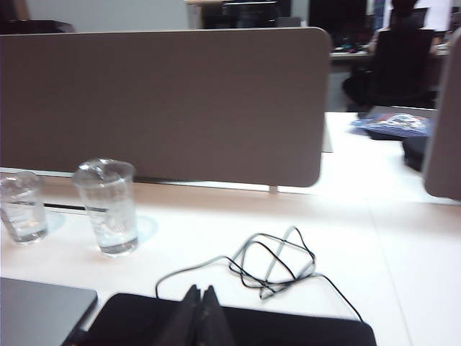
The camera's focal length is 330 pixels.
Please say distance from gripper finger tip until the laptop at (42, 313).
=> About 444 millimeters from the laptop at (42, 313).
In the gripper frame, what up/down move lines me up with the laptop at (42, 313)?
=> Move 305 millimeters down.
